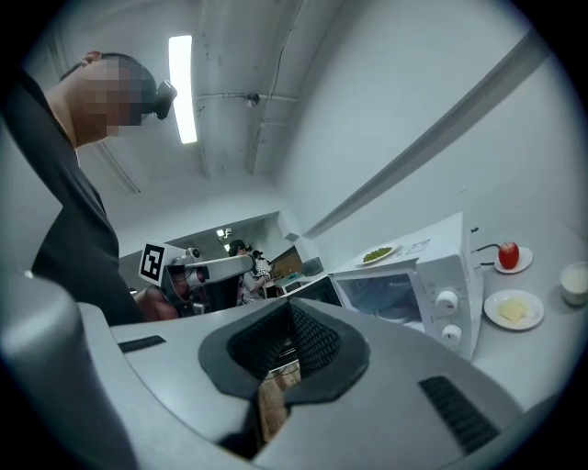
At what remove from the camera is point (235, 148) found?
2.283 m

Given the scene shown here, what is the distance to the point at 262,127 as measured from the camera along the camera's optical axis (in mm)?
1776

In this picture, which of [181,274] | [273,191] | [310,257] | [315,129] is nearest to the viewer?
[181,274]

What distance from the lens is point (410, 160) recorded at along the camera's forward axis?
0.908 metres

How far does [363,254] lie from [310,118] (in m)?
1.870

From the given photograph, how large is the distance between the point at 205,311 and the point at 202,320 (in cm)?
15.7

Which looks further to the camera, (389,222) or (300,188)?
(300,188)

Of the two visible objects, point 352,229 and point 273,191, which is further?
point 273,191

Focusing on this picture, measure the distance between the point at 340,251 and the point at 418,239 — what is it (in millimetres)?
1863

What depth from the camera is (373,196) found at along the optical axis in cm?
136.5

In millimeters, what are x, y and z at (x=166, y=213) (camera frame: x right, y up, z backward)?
(-2302, 344, -2006)

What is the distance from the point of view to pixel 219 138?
190.0 centimetres

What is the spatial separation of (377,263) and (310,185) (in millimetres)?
1873

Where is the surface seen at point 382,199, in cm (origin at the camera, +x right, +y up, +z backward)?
(93.7, 34.1, -128.2)

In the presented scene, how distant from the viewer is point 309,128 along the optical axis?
1.628 m

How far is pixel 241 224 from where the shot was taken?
2711 millimetres

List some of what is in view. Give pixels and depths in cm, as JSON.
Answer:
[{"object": "plate", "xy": [378, 253], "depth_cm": 37.6}]

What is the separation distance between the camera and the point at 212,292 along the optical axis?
0.602 ft
